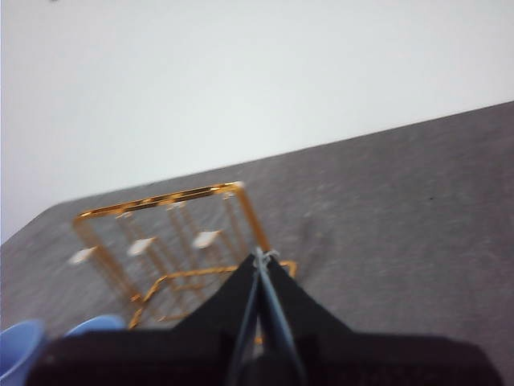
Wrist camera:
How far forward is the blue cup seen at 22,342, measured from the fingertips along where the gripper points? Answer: 20.2cm
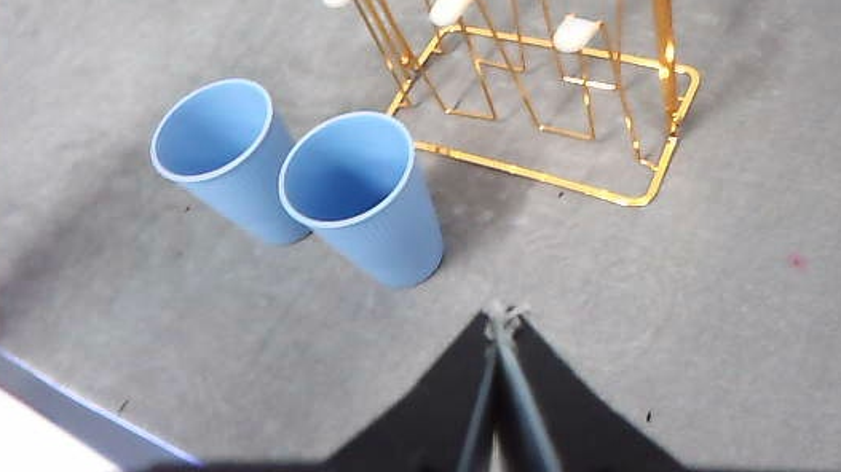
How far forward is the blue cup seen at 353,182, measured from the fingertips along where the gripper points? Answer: 32.8cm
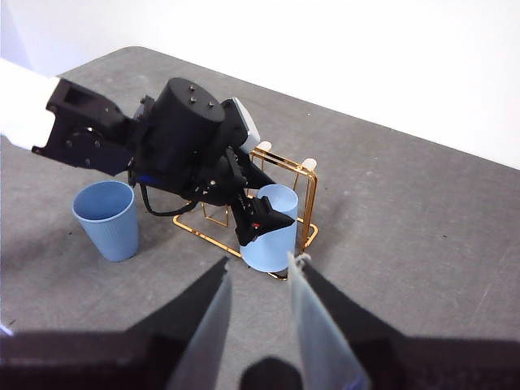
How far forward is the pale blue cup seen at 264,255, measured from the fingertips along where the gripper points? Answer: 31.9cm
